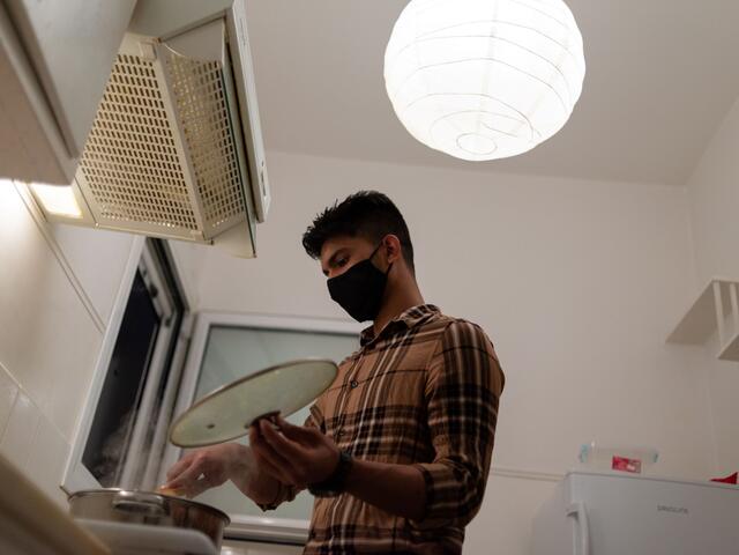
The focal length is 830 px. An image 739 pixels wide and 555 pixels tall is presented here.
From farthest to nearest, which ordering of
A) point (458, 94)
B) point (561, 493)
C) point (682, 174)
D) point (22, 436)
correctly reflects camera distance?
point (682, 174) > point (561, 493) > point (458, 94) > point (22, 436)

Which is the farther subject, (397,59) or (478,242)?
(478,242)

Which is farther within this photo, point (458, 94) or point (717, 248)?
point (717, 248)

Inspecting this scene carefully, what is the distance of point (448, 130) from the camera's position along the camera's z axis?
232 centimetres

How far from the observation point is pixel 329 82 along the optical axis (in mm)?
3578

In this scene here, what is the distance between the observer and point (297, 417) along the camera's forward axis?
3215 mm

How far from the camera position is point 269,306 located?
3592 mm

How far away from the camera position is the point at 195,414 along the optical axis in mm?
1188

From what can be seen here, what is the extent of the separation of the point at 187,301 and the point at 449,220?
124 centimetres

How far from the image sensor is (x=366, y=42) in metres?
3.37

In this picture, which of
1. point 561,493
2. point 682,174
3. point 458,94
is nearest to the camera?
point 458,94

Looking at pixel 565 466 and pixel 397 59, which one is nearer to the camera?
pixel 397 59

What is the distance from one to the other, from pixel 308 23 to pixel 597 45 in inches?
44.7

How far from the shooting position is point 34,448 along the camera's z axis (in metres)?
1.90

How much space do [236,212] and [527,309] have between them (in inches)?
75.6

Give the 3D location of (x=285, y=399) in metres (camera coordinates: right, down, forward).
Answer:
(-0.13, 0.18, 1.24)

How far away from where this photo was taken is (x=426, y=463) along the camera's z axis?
4.86 feet

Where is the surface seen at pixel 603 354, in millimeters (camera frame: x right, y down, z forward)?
(985, 323, 3498)

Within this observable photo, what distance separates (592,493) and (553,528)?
23 cm

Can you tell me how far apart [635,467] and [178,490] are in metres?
1.86

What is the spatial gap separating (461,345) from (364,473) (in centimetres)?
37

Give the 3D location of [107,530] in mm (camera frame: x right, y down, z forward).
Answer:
(-342, 330, 1085)

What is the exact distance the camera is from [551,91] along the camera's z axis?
2.12m
